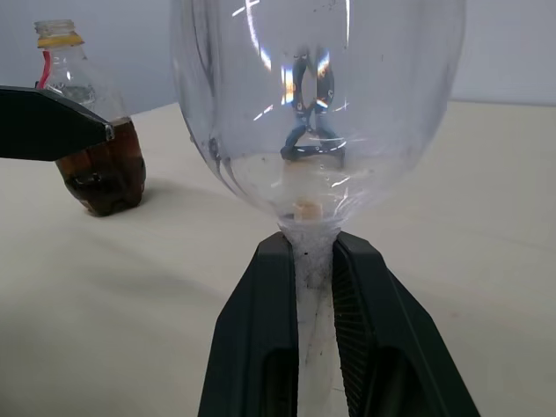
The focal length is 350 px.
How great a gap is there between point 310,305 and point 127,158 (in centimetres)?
27.0

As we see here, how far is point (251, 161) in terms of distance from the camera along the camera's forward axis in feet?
0.29

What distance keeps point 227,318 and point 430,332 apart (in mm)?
37

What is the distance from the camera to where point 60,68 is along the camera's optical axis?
0.28 m

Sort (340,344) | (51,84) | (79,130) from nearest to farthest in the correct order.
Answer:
(340,344), (79,130), (51,84)

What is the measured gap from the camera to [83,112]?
139mm

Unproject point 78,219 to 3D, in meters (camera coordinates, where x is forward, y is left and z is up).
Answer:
(0.309, 0.179, -0.010)

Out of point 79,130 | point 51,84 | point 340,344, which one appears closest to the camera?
point 340,344

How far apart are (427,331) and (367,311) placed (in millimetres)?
12

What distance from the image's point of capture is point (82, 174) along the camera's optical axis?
29.3 centimetres

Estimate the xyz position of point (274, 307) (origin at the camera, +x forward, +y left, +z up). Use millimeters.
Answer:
(63, 1, -18)

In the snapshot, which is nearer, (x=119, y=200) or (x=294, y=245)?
(x=294, y=245)

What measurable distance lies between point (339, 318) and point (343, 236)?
2.0cm

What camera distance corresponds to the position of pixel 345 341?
0.07 metres

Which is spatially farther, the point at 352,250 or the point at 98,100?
the point at 98,100

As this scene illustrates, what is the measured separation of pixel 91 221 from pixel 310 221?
284mm

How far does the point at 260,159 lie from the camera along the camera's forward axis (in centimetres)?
8.8

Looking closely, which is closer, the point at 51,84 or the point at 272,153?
the point at 272,153

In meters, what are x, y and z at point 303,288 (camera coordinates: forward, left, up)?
(0.087, -0.007, -0.020)

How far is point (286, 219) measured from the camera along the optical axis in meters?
0.08

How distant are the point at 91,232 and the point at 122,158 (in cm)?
6.9

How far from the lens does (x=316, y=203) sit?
0.08 m

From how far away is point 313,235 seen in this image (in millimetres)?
81
